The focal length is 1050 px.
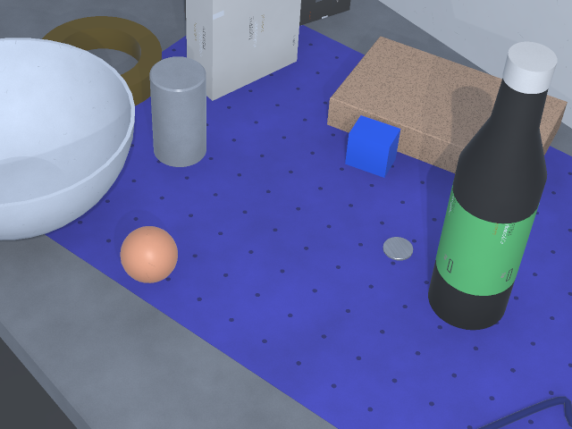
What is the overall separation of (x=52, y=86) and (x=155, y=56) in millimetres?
110

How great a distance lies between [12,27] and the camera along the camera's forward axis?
101.6cm

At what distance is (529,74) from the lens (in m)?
0.63

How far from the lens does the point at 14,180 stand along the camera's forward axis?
864 mm

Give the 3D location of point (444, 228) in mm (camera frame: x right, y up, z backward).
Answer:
(113, -10, -747)

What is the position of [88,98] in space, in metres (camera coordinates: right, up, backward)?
(-0.163, 0.096, -0.877)

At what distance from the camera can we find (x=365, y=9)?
1.07 meters

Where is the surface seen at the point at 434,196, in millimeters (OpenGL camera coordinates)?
(125, 15, -882)

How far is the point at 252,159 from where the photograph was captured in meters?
0.90

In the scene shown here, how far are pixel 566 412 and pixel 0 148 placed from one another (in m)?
0.50

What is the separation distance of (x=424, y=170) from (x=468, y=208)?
20.1cm

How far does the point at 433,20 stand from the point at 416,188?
0.62m

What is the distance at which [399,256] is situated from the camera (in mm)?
830

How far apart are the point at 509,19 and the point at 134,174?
0.65 m

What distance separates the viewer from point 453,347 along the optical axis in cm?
77.3

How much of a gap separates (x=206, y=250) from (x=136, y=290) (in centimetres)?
6.7

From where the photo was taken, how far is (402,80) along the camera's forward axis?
0.94 metres

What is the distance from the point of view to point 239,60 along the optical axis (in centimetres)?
94.3
